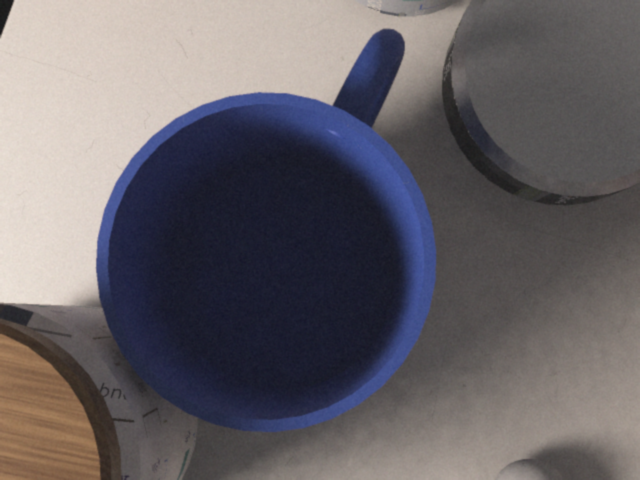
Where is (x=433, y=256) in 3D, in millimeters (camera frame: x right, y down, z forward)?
(28, 4, 254)

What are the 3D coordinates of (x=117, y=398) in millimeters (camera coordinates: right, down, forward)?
(-48, 38, 241)

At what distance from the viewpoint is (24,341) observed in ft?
0.74

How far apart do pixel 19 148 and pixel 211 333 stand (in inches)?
3.81

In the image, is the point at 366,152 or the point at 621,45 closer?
the point at 366,152

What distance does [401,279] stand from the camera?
1.064 ft

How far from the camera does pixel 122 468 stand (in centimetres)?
23.8

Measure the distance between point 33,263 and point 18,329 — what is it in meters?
0.14

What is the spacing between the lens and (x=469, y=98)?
33.1 centimetres

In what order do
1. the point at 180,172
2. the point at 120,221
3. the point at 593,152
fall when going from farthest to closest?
the point at 593,152
the point at 180,172
the point at 120,221

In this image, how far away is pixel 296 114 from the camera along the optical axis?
26.6cm

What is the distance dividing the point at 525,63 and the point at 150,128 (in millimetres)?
134

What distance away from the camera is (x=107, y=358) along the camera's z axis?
0.820ft

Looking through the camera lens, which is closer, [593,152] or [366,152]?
[366,152]

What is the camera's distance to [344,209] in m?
0.36

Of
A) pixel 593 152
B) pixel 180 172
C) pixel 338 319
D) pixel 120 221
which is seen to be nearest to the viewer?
pixel 120 221

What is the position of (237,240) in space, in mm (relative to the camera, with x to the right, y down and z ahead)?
(-29, 0, 359)

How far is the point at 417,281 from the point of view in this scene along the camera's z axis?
269 millimetres

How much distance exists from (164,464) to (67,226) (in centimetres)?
11.7

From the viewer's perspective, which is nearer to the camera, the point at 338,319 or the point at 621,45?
the point at 621,45

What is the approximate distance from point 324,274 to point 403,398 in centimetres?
5.2

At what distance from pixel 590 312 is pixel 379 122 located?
0.10 meters

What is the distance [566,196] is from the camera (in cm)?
33.4
